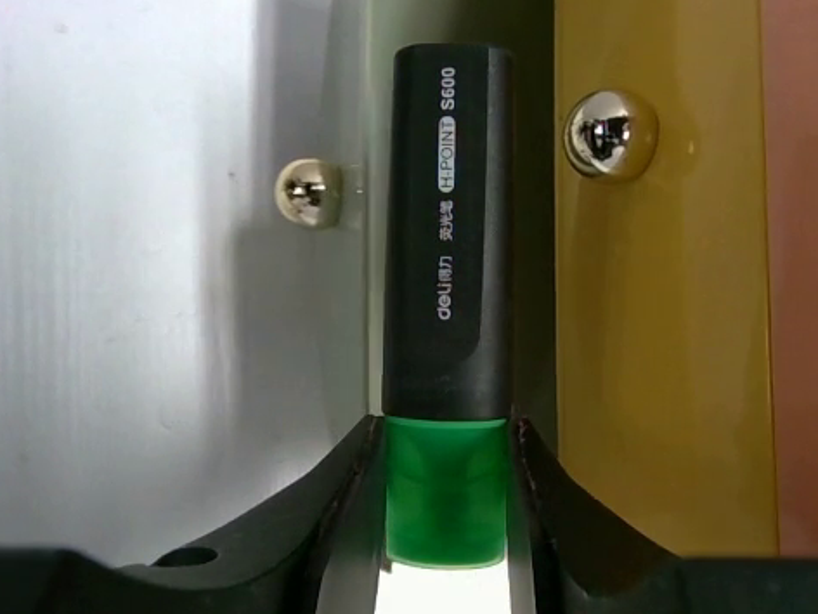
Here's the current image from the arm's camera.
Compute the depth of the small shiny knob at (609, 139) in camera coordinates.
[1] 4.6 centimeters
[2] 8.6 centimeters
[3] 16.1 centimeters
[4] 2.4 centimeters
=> 3
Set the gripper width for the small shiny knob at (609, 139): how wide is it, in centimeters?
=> 2.3 centimeters.
